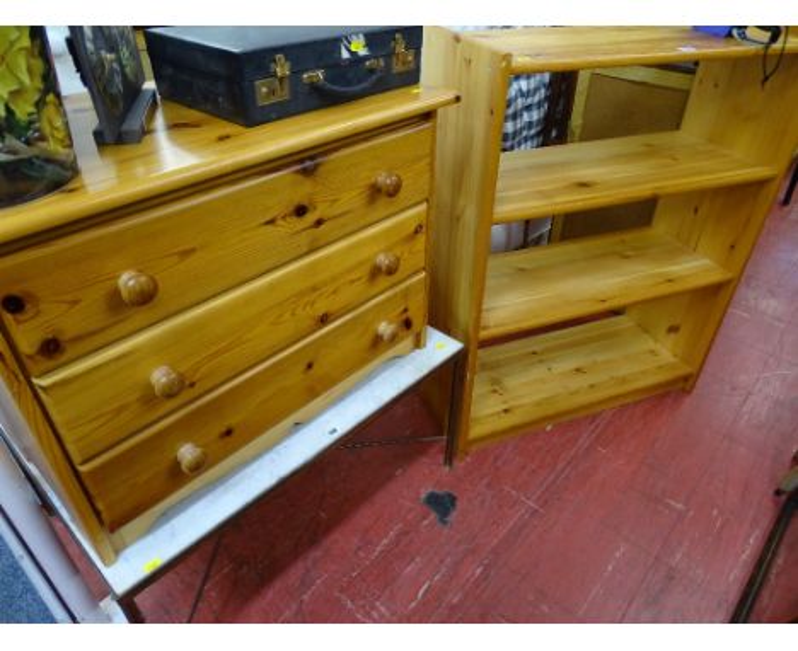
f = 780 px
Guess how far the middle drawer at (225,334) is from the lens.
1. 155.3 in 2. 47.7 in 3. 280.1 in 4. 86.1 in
2.
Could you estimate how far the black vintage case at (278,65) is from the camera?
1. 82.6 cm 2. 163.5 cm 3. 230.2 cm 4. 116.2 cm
4.
